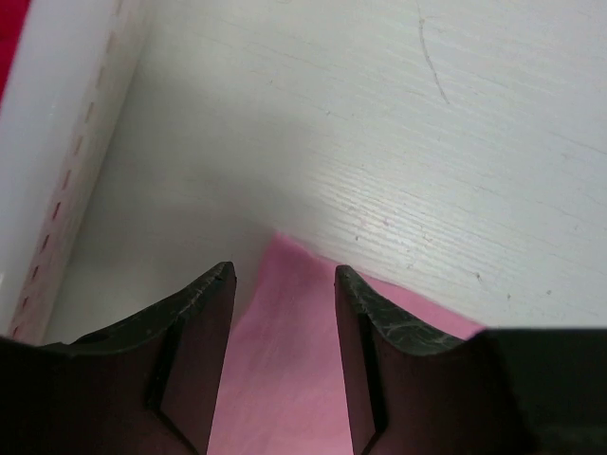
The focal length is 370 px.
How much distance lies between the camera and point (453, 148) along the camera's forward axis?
17.4cm

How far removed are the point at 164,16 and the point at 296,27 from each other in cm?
6.0

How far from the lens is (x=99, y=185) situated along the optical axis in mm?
174

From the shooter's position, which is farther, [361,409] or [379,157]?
[379,157]

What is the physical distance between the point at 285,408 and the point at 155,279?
91 millimetres

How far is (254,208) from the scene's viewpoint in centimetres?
17.6

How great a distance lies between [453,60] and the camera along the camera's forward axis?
17.0 cm

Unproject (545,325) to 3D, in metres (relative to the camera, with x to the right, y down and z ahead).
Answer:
(0.125, 0.047, 0.184)

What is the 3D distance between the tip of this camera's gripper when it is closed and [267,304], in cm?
3.7

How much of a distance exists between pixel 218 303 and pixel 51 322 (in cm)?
11.1

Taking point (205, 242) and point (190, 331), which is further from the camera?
point (205, 242)

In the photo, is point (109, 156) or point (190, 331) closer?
point (190, 331)

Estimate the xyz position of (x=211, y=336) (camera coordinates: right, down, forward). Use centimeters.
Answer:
(-2.6, 3.3, 11.6)

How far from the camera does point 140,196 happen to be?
0.174m

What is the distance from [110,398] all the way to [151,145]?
13.8 centimetres

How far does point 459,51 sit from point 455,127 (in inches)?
1.35

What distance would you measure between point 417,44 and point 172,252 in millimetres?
150

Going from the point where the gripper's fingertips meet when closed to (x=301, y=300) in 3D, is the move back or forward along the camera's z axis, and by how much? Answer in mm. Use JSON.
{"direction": "forward", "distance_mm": 31}

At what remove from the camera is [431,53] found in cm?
16.9

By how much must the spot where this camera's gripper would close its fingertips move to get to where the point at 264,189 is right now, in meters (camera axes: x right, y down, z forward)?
(-0.010, -0.036, 0.026)

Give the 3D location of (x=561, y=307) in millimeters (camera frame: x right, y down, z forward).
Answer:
(132, 38, 183)

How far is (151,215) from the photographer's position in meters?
0.175

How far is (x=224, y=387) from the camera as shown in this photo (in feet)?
0.607

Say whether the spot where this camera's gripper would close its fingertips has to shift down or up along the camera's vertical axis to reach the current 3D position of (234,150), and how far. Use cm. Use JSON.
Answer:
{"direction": "up", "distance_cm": 5.4}

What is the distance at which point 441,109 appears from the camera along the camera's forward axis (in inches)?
6.78
